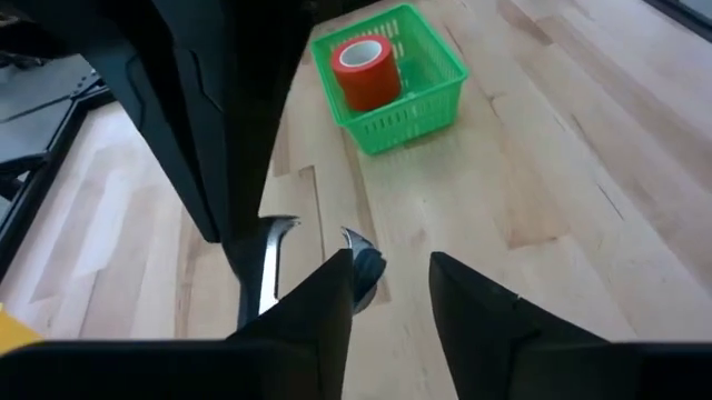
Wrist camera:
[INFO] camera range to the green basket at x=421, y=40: 385 mm
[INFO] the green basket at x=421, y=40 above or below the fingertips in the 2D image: above
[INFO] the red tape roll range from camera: 357 mm
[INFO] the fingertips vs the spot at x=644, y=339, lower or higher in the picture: higher
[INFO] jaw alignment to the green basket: 55 mm to the right, 89 mm up
